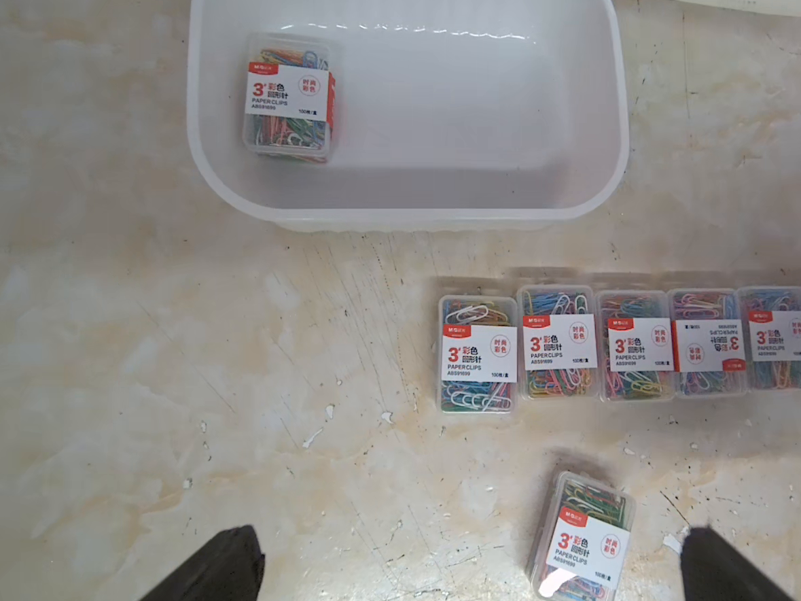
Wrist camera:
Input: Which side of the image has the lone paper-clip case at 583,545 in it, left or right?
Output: right
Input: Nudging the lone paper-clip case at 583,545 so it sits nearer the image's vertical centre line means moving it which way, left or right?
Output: left
